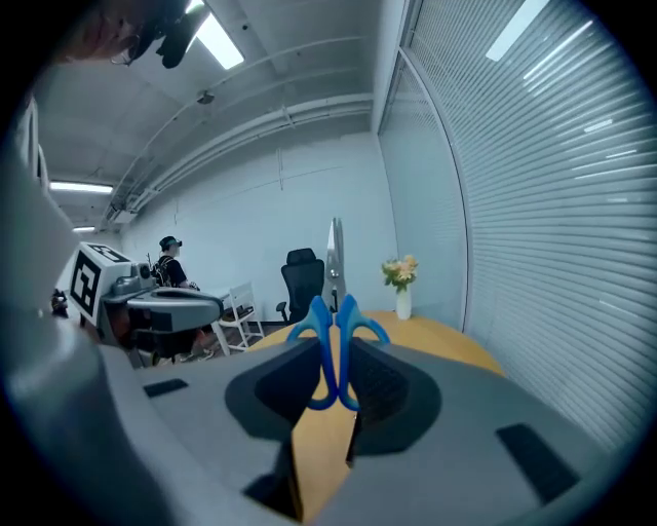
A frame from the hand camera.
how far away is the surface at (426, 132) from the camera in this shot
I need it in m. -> Around 0.666 m
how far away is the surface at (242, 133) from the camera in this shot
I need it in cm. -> Around 148.1 cm
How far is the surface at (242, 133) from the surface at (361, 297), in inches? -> Around 106.0 in
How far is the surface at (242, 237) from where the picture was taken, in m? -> Around 2.172 m
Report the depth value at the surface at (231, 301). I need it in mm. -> Around 1510 mm
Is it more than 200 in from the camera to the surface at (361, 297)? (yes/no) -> No
